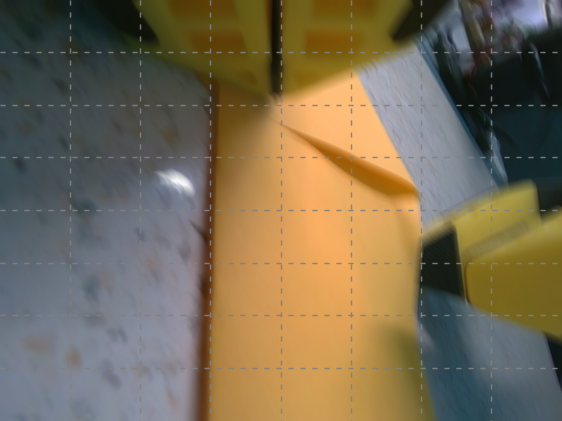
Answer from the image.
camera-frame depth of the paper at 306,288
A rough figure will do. 8 centimetres
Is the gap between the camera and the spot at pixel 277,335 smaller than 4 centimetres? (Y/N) N
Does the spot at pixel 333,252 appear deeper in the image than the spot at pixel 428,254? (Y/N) N
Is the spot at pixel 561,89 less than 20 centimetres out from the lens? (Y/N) N
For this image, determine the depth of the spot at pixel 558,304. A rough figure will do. 8 centimetres
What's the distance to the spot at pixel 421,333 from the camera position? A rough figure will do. 14 centimetres
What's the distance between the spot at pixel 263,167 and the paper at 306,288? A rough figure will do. 3 centimetres
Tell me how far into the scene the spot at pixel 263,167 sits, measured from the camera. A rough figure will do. 8 centimetres
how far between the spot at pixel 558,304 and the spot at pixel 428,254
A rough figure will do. 5 centimetres
